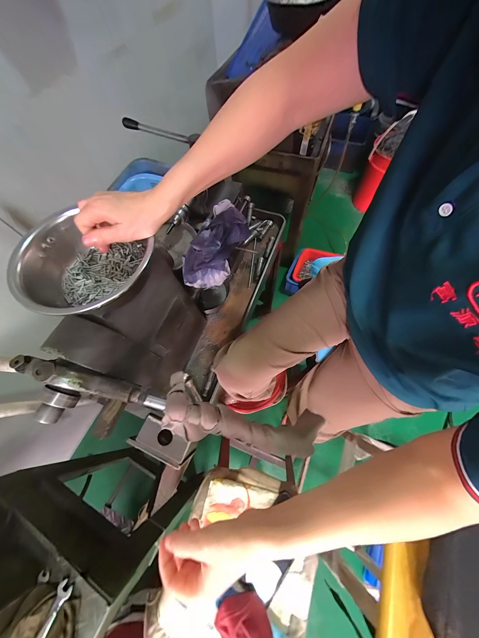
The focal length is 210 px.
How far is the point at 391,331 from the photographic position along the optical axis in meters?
0.304

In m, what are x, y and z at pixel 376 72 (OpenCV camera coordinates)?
(0.130, -0.236, 0.205)

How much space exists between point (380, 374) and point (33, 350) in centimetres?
86.2

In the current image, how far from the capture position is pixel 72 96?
499mm

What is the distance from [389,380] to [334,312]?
149 mm

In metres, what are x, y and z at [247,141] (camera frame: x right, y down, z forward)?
(0.010, -0.217, 0.262)

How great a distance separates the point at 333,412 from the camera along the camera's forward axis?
1.615 ft

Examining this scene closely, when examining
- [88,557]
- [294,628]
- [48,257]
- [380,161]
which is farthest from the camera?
[380,161]

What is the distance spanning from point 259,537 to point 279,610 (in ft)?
1.172

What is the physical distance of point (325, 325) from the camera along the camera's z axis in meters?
0.427

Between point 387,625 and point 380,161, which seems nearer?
point 387,625

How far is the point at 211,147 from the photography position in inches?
10.33

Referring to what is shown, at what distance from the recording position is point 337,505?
0.226m

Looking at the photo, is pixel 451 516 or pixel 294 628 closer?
pixel 451 516

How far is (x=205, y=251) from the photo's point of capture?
383 millimetres

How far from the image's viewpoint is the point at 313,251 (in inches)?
51.78

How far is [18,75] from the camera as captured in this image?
46.3 cm

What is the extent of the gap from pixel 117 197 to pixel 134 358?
24.3 centimetres

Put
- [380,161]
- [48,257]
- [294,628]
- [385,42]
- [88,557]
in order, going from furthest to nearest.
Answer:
[380,161], [88,557], [294,628], [48,257], [385,42]

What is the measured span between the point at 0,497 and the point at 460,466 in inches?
30.04

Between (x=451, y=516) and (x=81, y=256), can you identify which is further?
(x=81, y=256)

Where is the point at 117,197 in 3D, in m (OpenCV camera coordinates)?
(-0.145, -0.144, 0.255)

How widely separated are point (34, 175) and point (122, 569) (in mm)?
914
